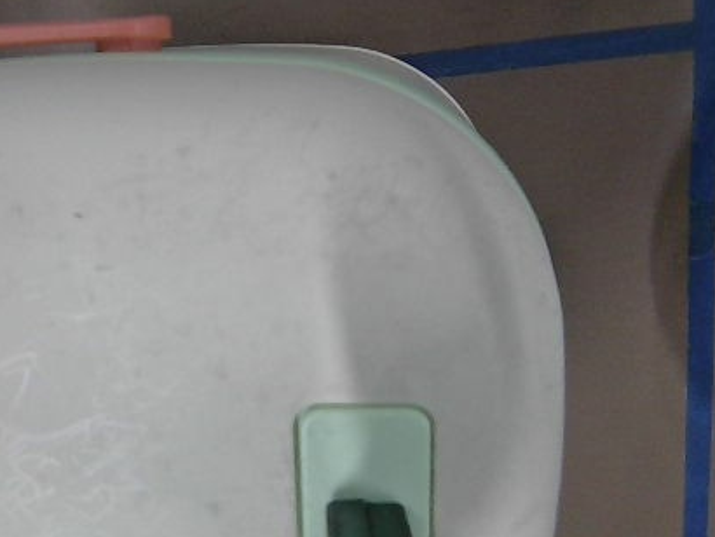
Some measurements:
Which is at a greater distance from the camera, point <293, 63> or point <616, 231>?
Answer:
point <616, 231>
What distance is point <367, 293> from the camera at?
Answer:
14.3 cm
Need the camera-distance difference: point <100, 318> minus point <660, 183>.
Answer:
-16.5 cm
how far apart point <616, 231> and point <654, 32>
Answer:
7.5 cm
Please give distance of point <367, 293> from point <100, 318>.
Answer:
4.9 cm
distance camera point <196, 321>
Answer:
14.5 cm
